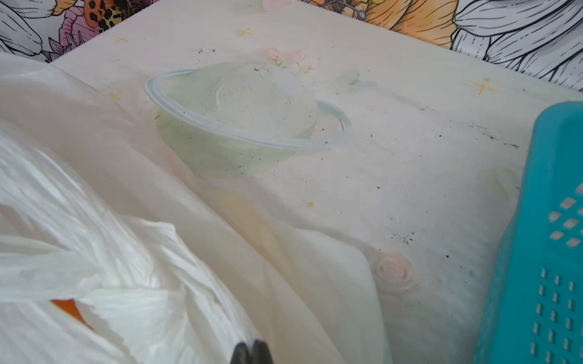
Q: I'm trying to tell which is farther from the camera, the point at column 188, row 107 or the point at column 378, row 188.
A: the point at column 188, row 107
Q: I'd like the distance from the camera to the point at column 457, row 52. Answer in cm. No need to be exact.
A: 45 cm
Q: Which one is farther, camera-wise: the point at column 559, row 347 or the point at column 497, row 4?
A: the point at column 497, row 4
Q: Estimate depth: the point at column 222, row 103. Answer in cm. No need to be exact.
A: 37 cm
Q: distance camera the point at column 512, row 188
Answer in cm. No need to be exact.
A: 32 cm
